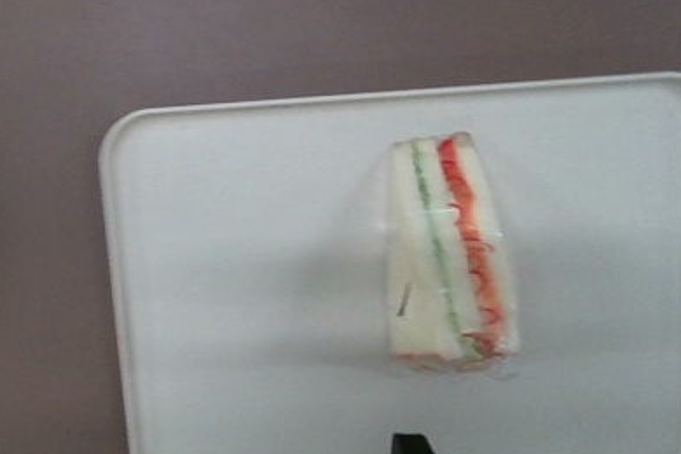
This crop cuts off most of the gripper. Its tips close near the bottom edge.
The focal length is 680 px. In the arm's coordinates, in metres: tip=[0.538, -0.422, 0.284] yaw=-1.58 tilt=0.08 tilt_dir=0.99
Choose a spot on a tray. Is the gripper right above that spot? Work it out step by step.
Tray: at (243, 302)
Spot straight below the gripper: (256, 253)
Error right in the image ≈ -0.010 m
Error up in the image ≈ -0.033 m
Image right, in the arm's axes = (cos(yaw), sin(yaw)) = (cos(-1.58), sin(-1.58)) = (-0.009, -1.000)
Image up, in the arm's axes = (-sin(yaw), cos(yaw)) = (1.000, -0.009)
Move = error right × image right + error up × image up = -0.010 × (-0.009, -1.000) + (-0.033) × (1.000, -0.009) = (-0.033, 0.010) m
New position = tip + move = (0.538, -0.422) + (-0.033, 0.010) = (0.505, -0.412) m
Distance to move = √((-0.033)² + 0.010²) = 0.034 m
Lined up (within 0.02 m)? 0.034 ≥ 0.02, so no
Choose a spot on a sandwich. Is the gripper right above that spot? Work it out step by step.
Sandwich: at (453, 254)
Spot straight below the gripper: (256, 253)
Error right in the image ≈ 0.112 m
Error up in the image ≈ 0.008 m
Image right, in the arm's axes = (cos(yaw), sin(yaw)) = (cos(-1.58), sin(-1.58)) = (-0.009, -1.000)
Image up, in the arm's axes = (-sin(yaw), cos(yaw)) = (1.000, -0.009)
Move = error right × image right + error up × image up = 0.112 × (-0.009, -1.000) + 0.008 × (1.000, -0.009) = (0.007, -0.112) m
New position = tip + move = (0.538, -0.422) + (0.007, -0.112) = (0.545, -0.534) m
Distance to move = √(0.007² + (-0.112)²) = 0.112 m
Lined up (within 0.02 m)? 0.112 ≥ 0.02, so no
